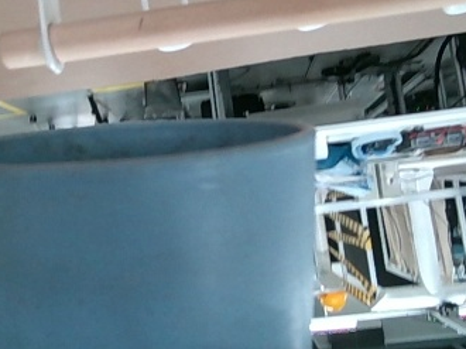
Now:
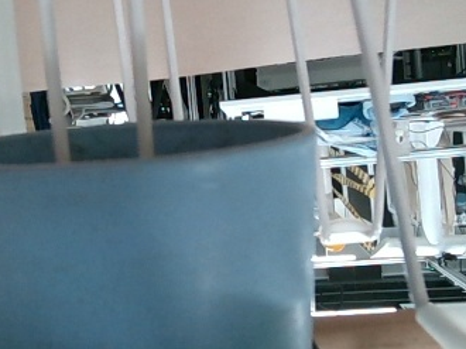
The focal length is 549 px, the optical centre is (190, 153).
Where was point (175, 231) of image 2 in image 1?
moved
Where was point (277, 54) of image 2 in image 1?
[262, 41]
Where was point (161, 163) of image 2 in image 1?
moved
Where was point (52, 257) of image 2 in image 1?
moved
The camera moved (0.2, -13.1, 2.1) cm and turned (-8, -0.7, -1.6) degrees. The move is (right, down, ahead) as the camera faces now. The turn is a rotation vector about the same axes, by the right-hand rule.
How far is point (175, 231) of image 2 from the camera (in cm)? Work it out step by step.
Same point in image 1: it moved, so can't triangulate
Depth ≈ 8.0 cm
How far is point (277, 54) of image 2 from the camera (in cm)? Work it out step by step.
Same point in image 1: (262, 41)
Lens distortion: small
With the camera's turn undone = (262, 41) rotated by (8, 0.7, 1.6) degrees = (276, -40)
Disparity in y = -40 − 54 = -94 px
Pixels from centre = -40 − 153 = -193 px
Depth = (focal length × move down − pixels from centre × move ahead) ÷ disparity = (549 × (-13.1) − (-193) × 2.1) ÷ (-94) = (-7191.9 − (-405.3)) ÷ (-94) = -6786.6 ÷ (-94) = 72.2 cm
